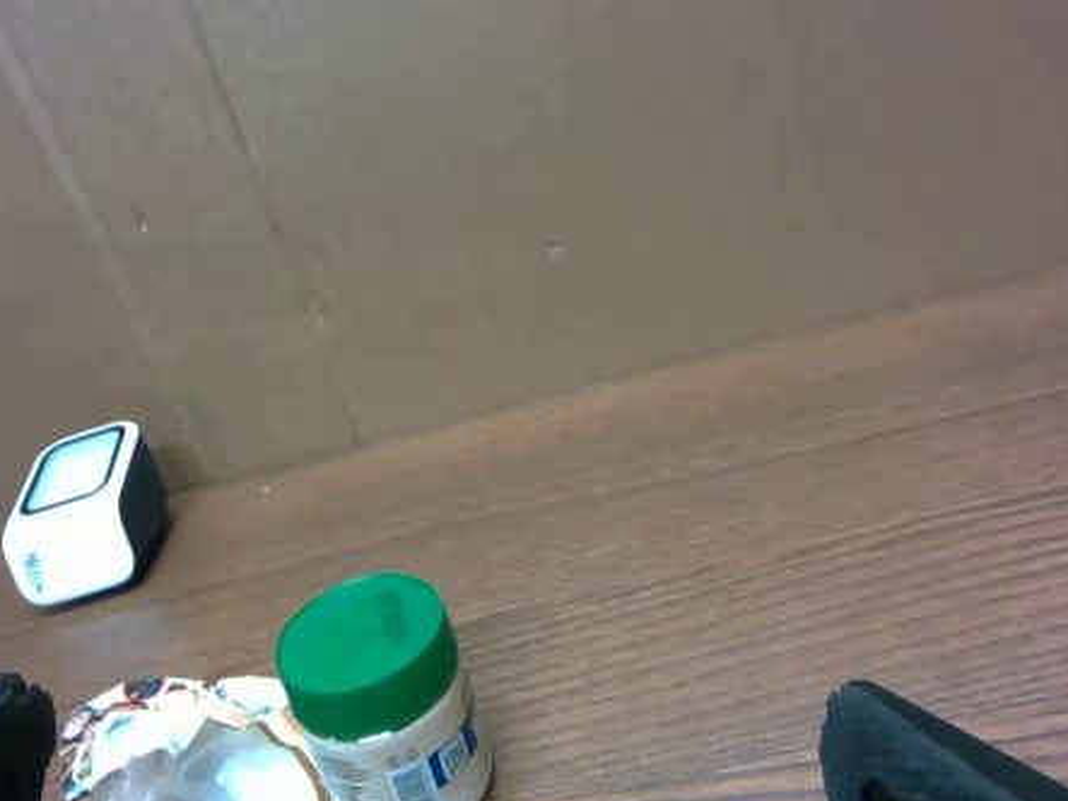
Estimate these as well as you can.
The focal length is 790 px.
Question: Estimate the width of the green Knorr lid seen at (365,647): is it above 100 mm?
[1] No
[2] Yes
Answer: 1

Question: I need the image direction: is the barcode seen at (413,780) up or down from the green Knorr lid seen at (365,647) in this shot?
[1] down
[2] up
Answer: 1

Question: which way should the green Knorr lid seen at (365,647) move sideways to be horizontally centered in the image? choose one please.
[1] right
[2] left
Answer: 1

